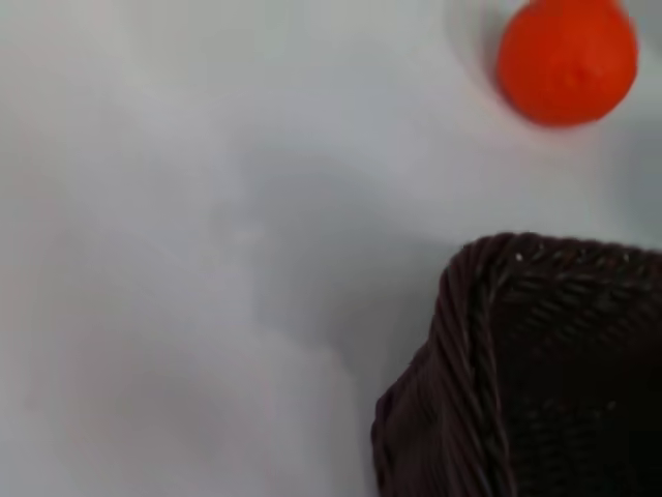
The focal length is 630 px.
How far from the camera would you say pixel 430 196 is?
13.45 inches

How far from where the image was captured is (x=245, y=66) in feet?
1.112

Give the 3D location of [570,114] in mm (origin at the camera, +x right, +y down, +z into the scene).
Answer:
(138, -77, 356)

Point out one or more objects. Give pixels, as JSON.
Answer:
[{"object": "basket", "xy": [528, 362]}]

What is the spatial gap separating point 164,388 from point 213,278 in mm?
54

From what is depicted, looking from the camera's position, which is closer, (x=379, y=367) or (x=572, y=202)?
(x=379, y=367)

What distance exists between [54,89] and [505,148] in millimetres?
245

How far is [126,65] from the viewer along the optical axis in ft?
1.031

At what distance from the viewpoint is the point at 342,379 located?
0.922 ft

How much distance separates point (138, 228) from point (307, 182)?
3.45 inches

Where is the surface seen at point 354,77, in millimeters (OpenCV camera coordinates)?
(17, -100, 361)

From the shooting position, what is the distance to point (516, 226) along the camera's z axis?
351 mm

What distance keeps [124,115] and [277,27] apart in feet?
0.353

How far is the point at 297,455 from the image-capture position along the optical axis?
0.260 meters

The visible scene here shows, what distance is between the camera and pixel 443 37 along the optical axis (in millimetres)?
396

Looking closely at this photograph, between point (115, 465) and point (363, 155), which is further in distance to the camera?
point (363, 155)

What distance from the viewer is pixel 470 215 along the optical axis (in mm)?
344
